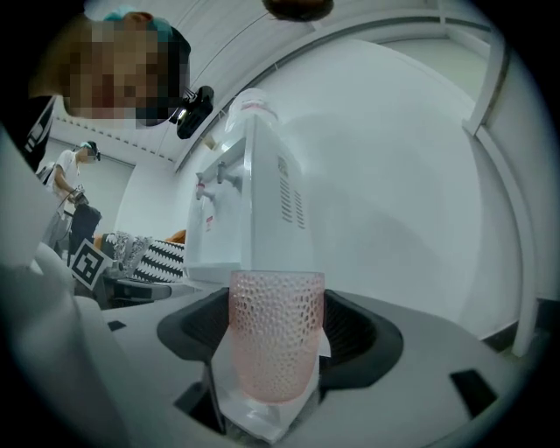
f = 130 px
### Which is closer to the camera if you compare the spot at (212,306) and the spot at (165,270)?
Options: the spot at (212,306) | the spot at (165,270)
the spot at (212,306)

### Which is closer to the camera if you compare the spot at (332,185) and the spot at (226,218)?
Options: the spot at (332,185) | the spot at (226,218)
the spot at (226,218)

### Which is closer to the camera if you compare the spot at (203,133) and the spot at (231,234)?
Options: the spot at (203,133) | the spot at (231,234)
the spot at (231,234)

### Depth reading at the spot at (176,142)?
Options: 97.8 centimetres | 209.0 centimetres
209.0 centimetres

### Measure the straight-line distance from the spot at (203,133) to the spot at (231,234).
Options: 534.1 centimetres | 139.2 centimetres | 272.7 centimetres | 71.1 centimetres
272.7 centimetres

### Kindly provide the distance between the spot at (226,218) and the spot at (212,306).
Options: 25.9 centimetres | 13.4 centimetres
25.9 centimetres

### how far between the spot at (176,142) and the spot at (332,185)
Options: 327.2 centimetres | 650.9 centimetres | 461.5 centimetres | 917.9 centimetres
327.2 centimetres

